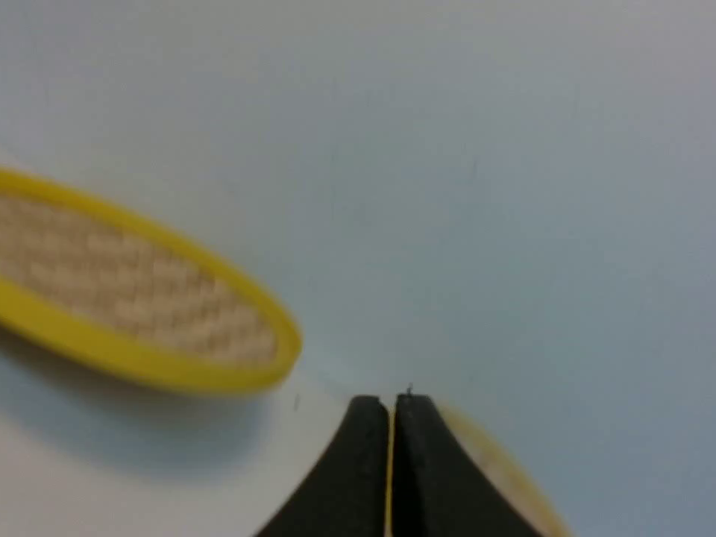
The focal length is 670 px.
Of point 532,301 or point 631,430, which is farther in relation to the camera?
point 631,430

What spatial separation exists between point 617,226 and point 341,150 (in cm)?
25.5

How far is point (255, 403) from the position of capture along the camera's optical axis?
19.42 inches

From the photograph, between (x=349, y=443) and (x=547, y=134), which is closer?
(x=349, y=443)

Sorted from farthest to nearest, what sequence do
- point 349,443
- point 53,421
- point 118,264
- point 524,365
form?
1. point 524,365
2. point 118,264
3. point 53,421
4. point 349,443

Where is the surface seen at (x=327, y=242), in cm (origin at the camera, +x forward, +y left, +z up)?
(60.4, 2.8, 2.3)

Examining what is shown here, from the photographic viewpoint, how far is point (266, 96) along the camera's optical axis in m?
0.549

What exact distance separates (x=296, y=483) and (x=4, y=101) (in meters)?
0.380

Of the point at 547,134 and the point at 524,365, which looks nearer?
the point at 547,134

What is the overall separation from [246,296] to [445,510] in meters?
0.417

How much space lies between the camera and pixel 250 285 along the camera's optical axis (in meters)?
0.503

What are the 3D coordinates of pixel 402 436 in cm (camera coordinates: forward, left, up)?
(9.9, -0.7, -2.5)

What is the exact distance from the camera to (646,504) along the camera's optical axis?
0.725 meters

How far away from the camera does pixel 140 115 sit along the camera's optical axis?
55.6cm

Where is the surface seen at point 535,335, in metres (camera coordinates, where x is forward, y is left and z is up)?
(0.643, -0.171, -0.064)

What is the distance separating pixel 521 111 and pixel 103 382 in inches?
14.84

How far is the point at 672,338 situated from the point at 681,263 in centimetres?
8.0

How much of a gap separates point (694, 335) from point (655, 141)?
204 millimetres

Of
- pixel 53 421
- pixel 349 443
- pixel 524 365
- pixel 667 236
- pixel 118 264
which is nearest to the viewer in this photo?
pixel 349 443

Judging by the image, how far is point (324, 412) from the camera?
1.807 ft

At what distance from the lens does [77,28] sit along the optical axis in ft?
1.727

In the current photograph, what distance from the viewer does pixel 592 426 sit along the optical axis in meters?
0.686

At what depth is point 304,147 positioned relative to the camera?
1.861 ft
